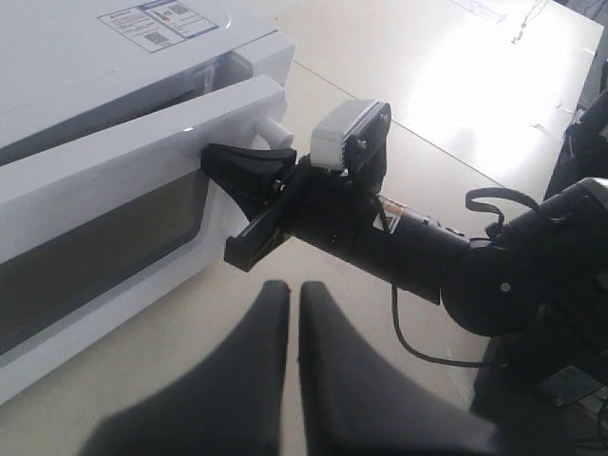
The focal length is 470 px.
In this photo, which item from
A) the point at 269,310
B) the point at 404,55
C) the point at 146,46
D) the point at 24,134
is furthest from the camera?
the point at 404,55

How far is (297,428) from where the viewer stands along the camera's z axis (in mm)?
483

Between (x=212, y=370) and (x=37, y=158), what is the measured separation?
0.895 ft

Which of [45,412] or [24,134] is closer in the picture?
[24,134]

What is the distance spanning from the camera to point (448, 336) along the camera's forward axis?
609 millimetres

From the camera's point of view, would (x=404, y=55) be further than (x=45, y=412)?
Yes

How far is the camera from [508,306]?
1.080 ft

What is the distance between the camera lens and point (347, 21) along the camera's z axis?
1178mm

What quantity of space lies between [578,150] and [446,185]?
0.45m

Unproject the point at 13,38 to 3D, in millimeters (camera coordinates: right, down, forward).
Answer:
(-223, -131, 366)

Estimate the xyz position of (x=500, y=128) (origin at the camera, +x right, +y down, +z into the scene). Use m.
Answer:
(0.427, -0.169, 1.017)

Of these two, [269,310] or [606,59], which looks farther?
[606,59]

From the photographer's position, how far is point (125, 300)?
1.539ft

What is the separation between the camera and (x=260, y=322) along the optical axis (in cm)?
9.2

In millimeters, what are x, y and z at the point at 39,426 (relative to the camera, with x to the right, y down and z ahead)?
(-237, 197, 425)

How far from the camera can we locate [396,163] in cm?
83.0

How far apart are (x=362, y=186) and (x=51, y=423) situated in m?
0.35

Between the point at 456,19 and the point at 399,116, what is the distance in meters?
0.64

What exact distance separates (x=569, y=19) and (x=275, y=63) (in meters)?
1.68

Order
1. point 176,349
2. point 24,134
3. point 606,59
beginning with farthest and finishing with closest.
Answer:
1. point 606,59
2. point 176,349
3. point 24,134

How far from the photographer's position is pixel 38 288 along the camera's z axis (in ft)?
1.16

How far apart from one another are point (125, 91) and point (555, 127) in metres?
1.03

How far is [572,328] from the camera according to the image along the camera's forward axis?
1.644ft
